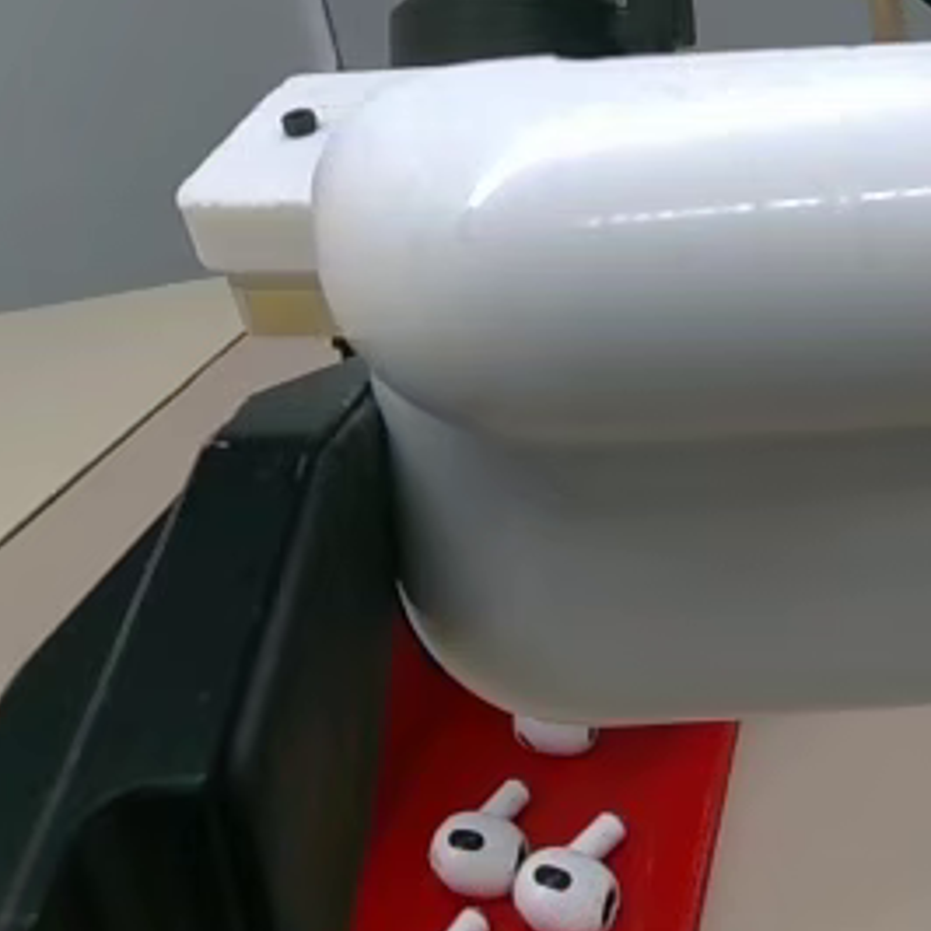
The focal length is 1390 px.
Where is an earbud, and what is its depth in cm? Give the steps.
Location: (565, 894)
Endpoints: (523, 871), (614, 879)
Apparent size = sqrt((614 - 523)**2 + (879 - 871)**2) = 91 px
Real size ~ 1.5 cm
Depth = focal length * real size / apparent size = 1390 * 1.5 / 91 = 22.9 cm
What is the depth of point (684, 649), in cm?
9.1
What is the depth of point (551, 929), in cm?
22.2
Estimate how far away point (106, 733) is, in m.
0.063
